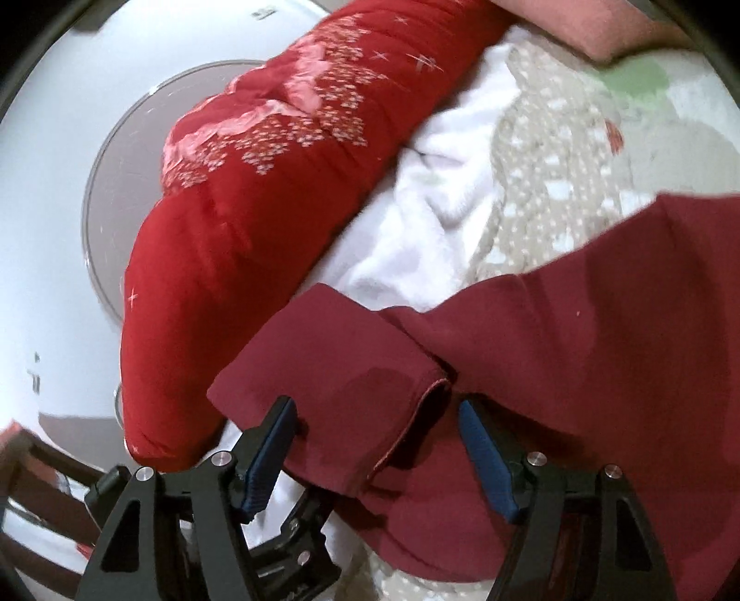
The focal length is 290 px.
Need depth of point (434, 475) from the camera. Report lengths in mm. 98
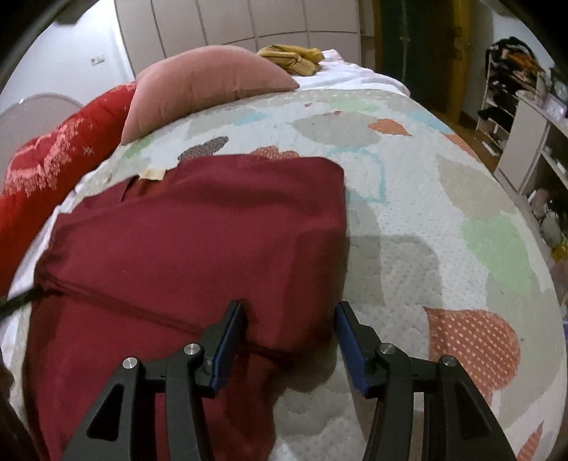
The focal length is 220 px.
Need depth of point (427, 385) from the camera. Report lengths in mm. 57
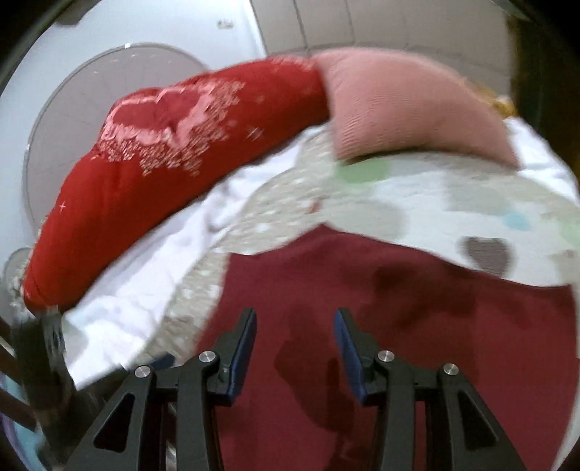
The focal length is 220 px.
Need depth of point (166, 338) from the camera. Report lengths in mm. 200
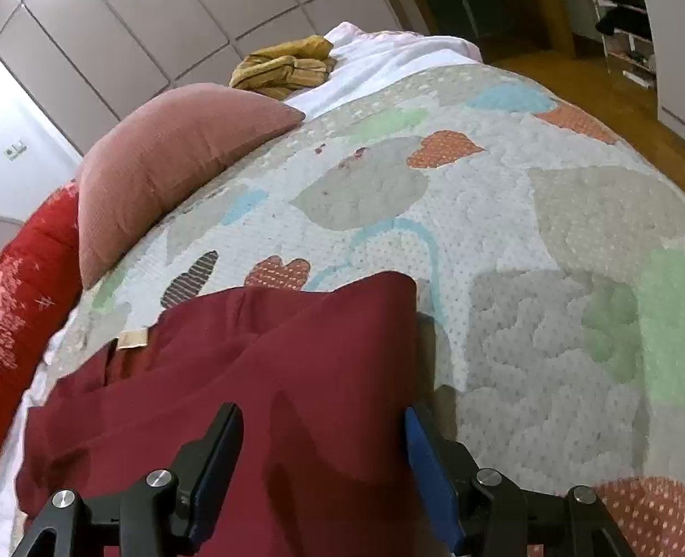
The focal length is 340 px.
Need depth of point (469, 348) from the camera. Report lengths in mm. 149
